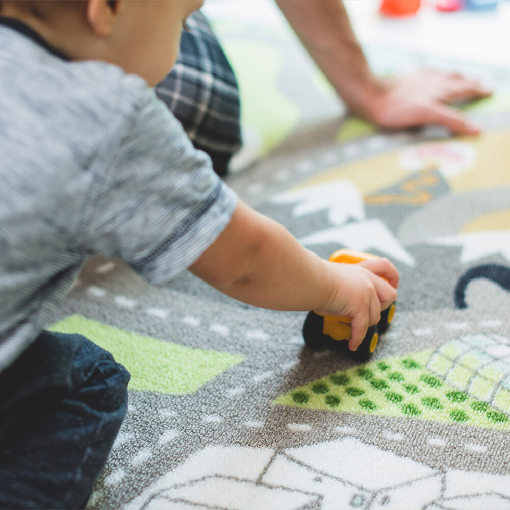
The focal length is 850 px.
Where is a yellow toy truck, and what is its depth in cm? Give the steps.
Position in the image: (341, 325)
Endpoints: (337, 351), (360, 251)
Span in the image = sqrt((360 - 337)^2 + (351 - 251)^2) = 103 px
True span ≈ 8.0 cm
Distance from the camera = focal length * true span / span in the image = 850 * 8.0 / 103 = 66.0 cm
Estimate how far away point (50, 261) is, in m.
0.51
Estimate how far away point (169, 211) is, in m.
0.52
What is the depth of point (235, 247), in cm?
54.3
